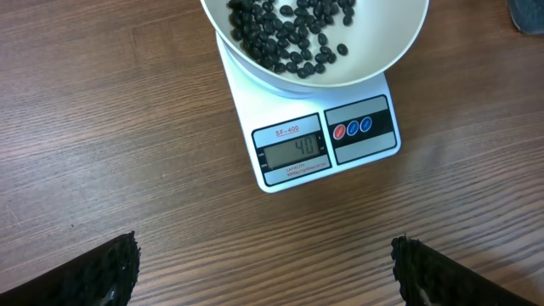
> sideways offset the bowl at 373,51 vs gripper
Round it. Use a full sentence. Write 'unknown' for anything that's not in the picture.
The lateral shift required before the jaws line up with the bowl at 373,51 is 8 cm right.
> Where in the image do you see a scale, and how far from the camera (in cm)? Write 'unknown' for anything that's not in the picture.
327,149, 27 cm
